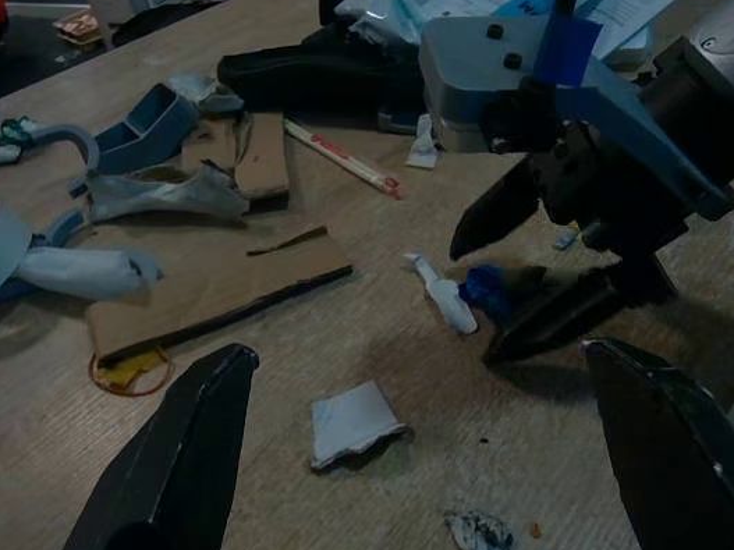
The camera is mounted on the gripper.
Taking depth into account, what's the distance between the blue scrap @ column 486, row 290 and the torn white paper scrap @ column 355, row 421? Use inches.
approx. 3.8 in
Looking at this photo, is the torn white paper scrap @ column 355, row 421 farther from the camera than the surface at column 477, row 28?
yes
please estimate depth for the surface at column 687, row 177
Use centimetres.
approx. 20.0 cm
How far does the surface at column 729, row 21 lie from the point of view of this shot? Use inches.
approx. 7.7 in
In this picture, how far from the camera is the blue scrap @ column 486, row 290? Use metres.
approx. 0.290 m
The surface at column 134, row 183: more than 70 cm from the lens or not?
no
